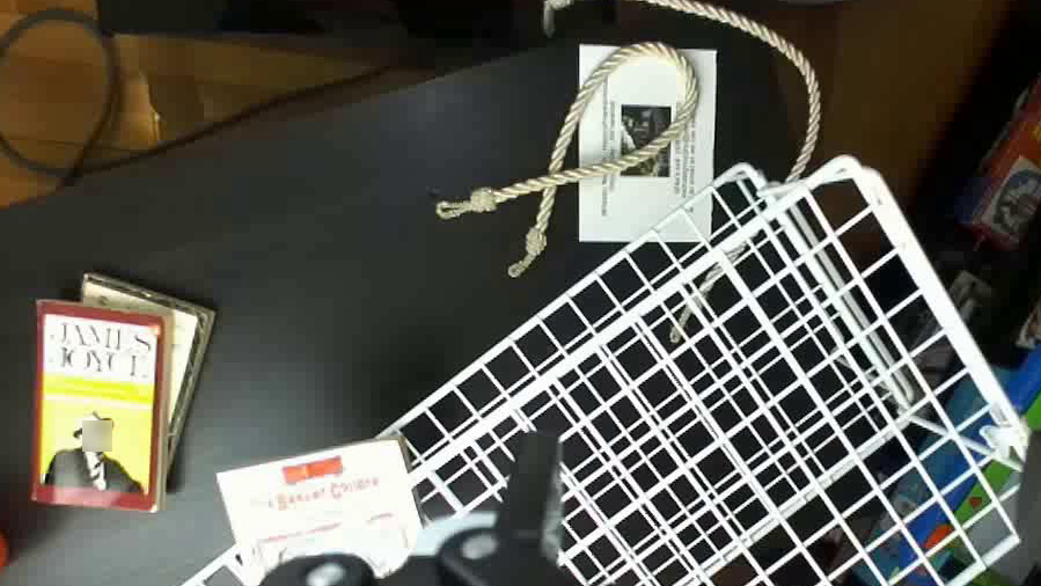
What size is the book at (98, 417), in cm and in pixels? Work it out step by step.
Actual span ≈ 17.9 cm
Opposite edges: (95, 505), (103, 308)
Span in pixels = sqrt((103 - 95)^2 + (505 - 308)^2) = 197 px
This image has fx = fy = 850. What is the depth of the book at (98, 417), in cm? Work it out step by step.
Depth = focal length * actual span / span in pixels = 850 * 17.9 / 197 = 77.2 cm
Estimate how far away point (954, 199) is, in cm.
127.1
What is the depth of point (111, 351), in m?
0.744
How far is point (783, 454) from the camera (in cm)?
82.1
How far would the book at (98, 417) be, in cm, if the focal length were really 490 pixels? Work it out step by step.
Depth = focal length * actual span / span in pixels = 490 * 17.9 / 197 = 44.5 cm
